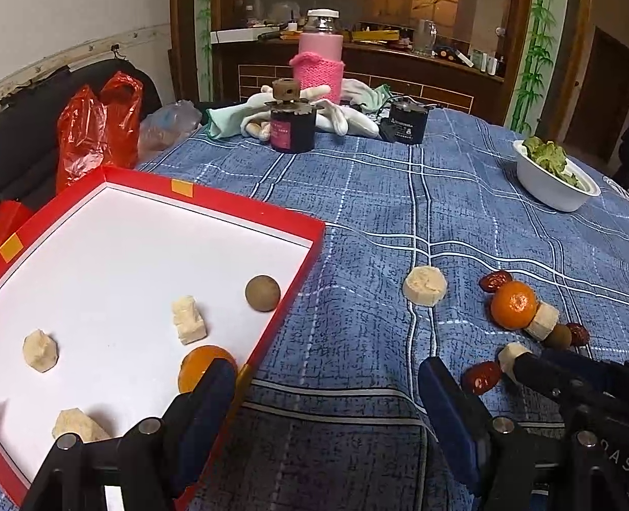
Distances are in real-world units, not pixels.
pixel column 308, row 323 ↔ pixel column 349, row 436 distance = 8 cm.
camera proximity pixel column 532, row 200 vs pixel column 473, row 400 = Pixel column 473, row 400.
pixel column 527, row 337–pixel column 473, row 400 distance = 16 cm.
